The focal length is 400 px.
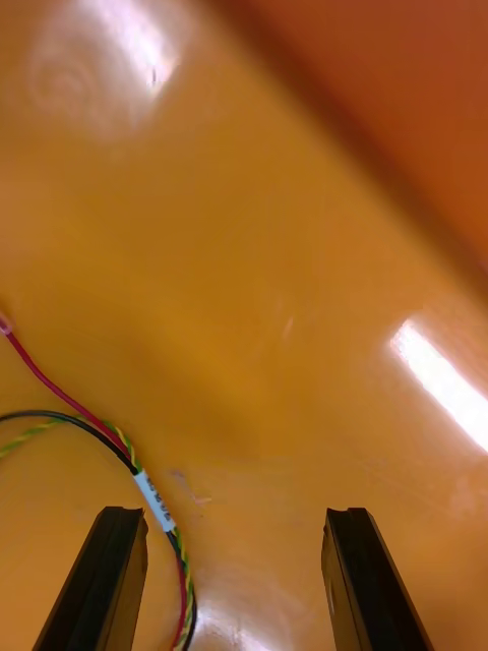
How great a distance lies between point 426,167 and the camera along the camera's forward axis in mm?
116

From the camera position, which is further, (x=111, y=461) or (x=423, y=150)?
(x=111, y=461)

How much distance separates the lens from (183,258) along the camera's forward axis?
0.13 metres

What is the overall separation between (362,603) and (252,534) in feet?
0.25

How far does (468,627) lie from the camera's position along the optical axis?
15.6 cm

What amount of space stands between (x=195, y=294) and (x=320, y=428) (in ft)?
0.21

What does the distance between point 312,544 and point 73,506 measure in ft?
0.28

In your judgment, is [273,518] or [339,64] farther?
[273,518]

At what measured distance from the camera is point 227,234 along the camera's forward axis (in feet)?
0.41

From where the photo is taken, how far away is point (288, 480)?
0.463ft

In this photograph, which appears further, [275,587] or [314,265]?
[275,587]

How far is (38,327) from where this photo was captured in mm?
128

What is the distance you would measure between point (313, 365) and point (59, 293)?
0.09 m

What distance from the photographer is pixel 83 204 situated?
122mm

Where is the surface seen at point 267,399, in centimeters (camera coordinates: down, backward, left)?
(2.5, -13.5, -1.1)

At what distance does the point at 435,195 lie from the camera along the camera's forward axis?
0.12 m

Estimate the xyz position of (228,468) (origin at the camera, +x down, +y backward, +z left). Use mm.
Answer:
(50, -139, 2)

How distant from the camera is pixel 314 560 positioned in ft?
0.48

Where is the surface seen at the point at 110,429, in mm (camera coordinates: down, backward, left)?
(35, -135, 42)

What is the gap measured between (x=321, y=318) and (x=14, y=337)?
3.90 inches

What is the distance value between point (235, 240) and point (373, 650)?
0.10 meters
